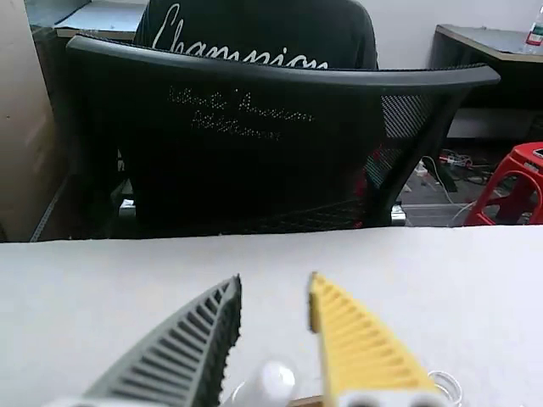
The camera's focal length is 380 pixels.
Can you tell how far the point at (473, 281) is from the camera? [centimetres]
41.7 cm
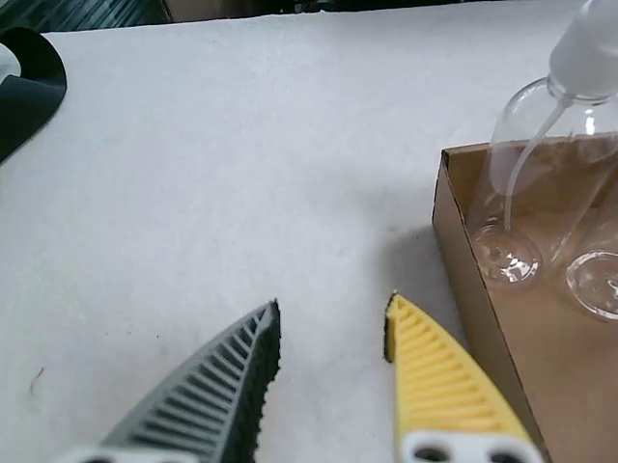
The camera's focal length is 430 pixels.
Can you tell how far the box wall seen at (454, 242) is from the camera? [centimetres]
21.2 cm
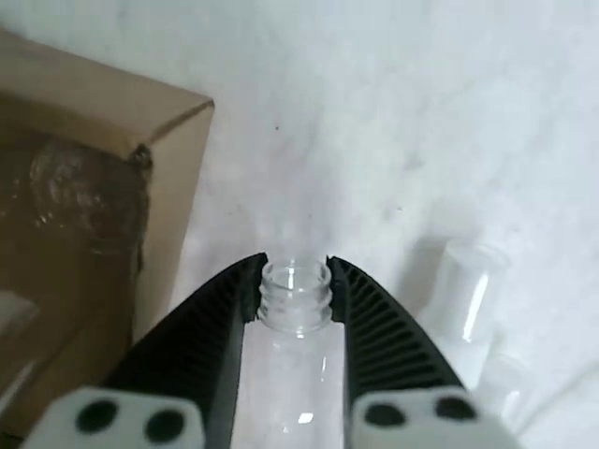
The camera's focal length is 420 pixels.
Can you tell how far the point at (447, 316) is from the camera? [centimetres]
14.0 cm
